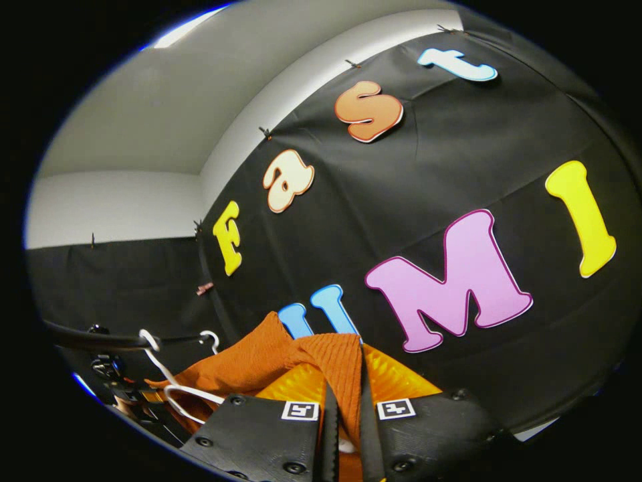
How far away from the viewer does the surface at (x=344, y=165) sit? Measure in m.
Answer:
Roughly 0.568 m.
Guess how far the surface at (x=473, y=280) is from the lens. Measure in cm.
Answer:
The surface at (x=473, y=280) sits about 36.1 cm away.
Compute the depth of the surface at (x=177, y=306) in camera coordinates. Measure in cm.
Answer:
Around 89.5 cm.
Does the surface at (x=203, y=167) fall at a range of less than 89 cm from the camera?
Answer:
No
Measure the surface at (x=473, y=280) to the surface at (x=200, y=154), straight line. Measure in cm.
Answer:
Around 270.9 cm, point to point.
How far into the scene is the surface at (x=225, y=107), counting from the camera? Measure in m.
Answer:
It's roughly 1.585 m from the lens.
